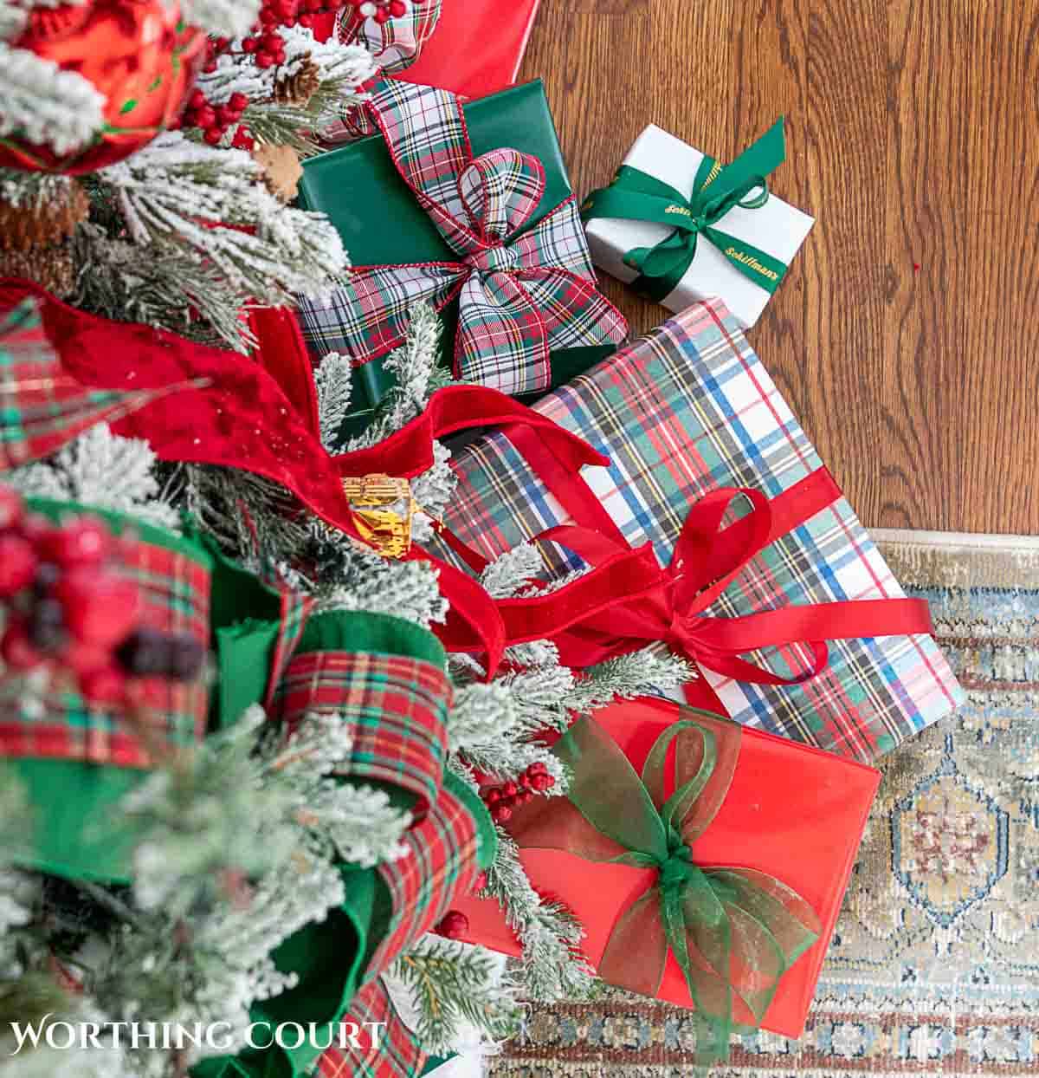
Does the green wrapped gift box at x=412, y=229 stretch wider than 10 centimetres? yes
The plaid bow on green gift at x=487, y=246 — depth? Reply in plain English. The plaid bow on green gift at x=487, y=246 has a depth from the camera of 103.9 centimetres.
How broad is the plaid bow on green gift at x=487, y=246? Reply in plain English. The real-world width of the plaid bow on green gift at x=487, y=246 is close to 20.8 centimetres.
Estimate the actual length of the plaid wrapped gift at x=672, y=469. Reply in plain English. The span of the plaid wrapped gift at x=672, y=469 along its longest direction is 35.4 centimetres.
